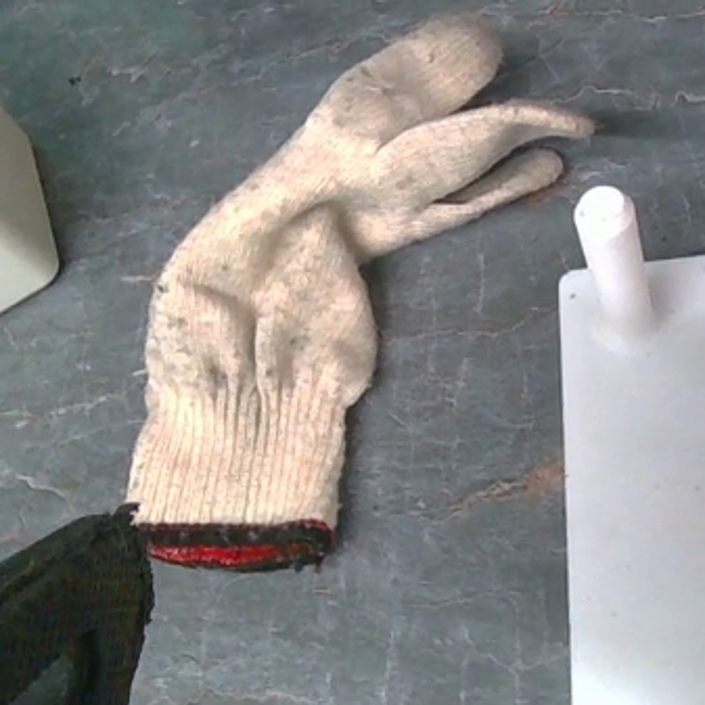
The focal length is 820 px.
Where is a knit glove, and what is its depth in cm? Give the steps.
Location: (262, 333)
Endpoints: (155, 555), (484, 29)
Span in the image = √((484 - 155)² + (555 - 29)²) = 620 px
Actual span ≈ 19.3 cm
Depth = focal length · actual span / span in the image = 820 · 19.3 / 620 = 25.5 cm
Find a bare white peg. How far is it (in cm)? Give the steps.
Location: (607, 214)
Endpoints: (588, 266), (642, 256)
Span in the image = √((642 - 588)² + (266 - 256)²) = 55 px
Actual span ≈ 1.3 cm
Depth = focal length · actual span / span in the image = 820 · 1.3 / 55 = 19.4 cm
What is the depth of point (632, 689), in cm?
18.4
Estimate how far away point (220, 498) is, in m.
0.240
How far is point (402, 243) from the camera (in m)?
0.271
